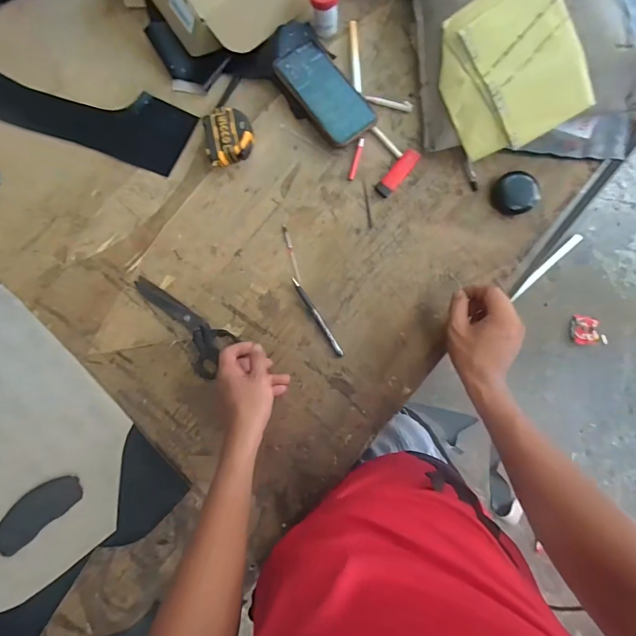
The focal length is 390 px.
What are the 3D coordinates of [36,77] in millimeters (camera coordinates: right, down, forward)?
(-466, -397, 644)

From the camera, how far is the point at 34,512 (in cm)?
57.8

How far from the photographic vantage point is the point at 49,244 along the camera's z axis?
625 mm

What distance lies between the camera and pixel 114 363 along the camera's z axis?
595 millimetres

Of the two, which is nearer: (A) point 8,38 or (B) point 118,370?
(B) point 118,370

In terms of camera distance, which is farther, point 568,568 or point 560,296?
point 560,296

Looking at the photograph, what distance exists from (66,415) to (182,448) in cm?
17.6

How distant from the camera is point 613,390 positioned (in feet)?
4.371

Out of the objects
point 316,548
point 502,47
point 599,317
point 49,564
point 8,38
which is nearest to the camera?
point 316,548

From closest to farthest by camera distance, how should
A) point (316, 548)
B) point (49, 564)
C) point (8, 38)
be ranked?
1. point (316, 548)
2. point (49, 564)
3. point (8, 38)

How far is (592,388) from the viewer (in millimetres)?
1354

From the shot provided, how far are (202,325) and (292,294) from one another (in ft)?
0.465

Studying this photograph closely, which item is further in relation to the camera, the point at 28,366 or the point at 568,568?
the point at 28,366

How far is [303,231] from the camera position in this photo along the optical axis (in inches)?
23.05

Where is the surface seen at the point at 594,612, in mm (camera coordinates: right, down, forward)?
(234, 249, 330)

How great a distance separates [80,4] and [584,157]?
836 mm

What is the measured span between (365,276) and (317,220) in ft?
0.370

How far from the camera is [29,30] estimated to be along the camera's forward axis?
657 mm

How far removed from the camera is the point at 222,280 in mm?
585

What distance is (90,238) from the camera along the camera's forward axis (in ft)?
2.003

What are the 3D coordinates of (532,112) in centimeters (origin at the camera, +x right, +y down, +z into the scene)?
(27.9, -26.7, 50.7)

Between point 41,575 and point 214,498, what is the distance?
384 millimetres

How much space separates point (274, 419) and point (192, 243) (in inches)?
11.59
